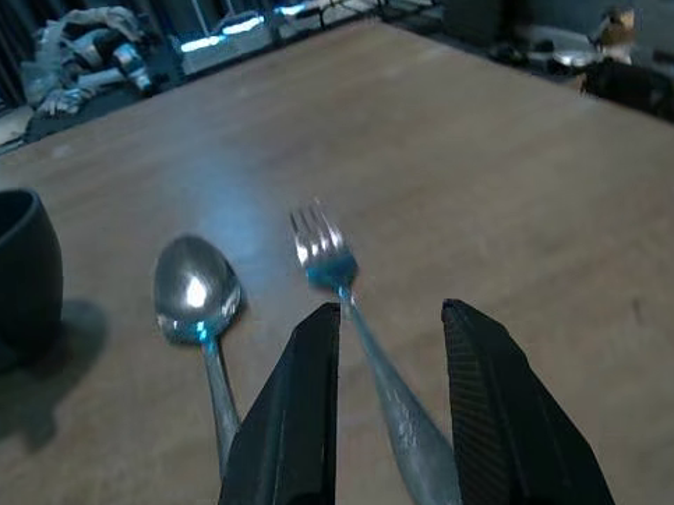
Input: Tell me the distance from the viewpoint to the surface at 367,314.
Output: 0.235 metres.
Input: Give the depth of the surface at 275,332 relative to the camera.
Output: 0.244 metres.
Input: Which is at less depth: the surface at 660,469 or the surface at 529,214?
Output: The surface at 660,469.
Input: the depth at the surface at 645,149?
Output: 0.279 metres.
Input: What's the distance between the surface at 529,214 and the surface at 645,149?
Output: 0.072 metres.
